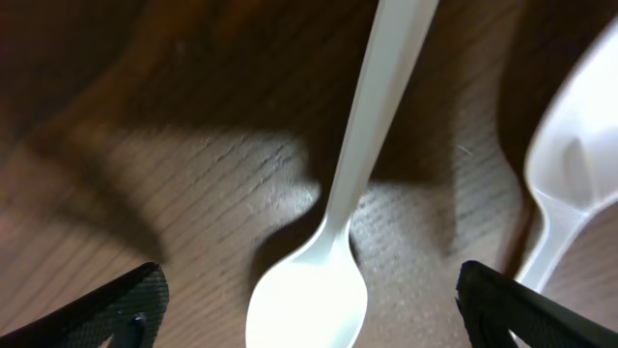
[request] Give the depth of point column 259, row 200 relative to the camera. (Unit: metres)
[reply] 0.09 meters
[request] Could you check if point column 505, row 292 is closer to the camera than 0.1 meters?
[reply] Yes
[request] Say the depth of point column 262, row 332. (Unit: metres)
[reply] 0.11 meters
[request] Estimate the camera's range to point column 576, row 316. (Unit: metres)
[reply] 0.06 meters
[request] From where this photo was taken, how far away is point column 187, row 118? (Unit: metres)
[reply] 0.08 meters
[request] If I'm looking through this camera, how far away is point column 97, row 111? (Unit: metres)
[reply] 0.08 meters
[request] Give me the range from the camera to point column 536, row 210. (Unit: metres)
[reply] 0.09 meters
